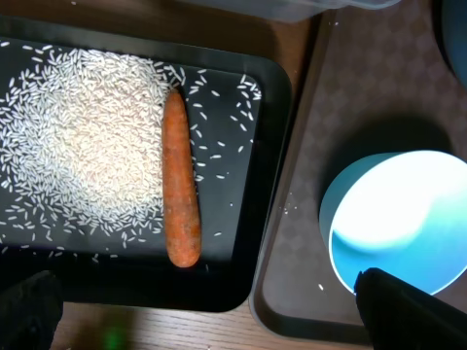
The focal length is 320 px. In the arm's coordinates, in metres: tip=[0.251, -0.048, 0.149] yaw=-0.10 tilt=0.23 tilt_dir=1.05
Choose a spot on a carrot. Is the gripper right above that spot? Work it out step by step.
Carrot: pixel (181, 215)
Spot straight below the gripper: (187, 176)
Gap right in the image ≈ -0.005 m
Gap up in the image ≈ -0.029 m
Image right, in the arm's axes = (cos(yaw), sin(yaw)) = (cos(-0.10), sin(-0.10)) = (0.995, -0.100)
Image up, in the arm's axes = (-sin(yaw), cos(yaw)) = (0.100, 0.995)
Move = gap right × image right + gap up × image up = -0.005 × (0.995, -0.100) + (-0.029) × (0.100, 0.995) = (-0.008, -0.028) m
Target = tip + move = (0.251, -0.048) + (-0.008, -0.028) = (0.243, -0.076) m
Length of the move = √((-0.008)² + (-0.028)²) = 0.029 m
Lined up (within 0.02 m)? 0.029 ≥ 0.02, so no
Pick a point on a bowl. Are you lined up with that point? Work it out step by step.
Bowl: pixel (404, 214)
Spot straight below the gripper: (187, 176)
Gap right in the image ≈ 0.185 m
Gap up in the image ≈ -0.041 m
Image right, in the arm's axes = (cos(yaw), sin(yaw)) = (cos(-0.10), sin(-0.10)) = (0.995, -0.100)
Image up, in the arm's axes = (-sin(yaw), cos(yaw)) = (0.100, 0.995)
Move = gap right × image right + gap up × image up = 0.185 × (0.995, -0.100) + (-0.041) × (0.100, 0.995) = (0.180, -0.059) m
Target = tip + move = (0.251, -0.048) + (0.180, -0.059) = (0.431, -0.107) m
Length of the move = √(0.180² + (-0.059)²) = 0.189 m
Lined up (within 0.02 m)? 0.189 ≥ 0.02, so no
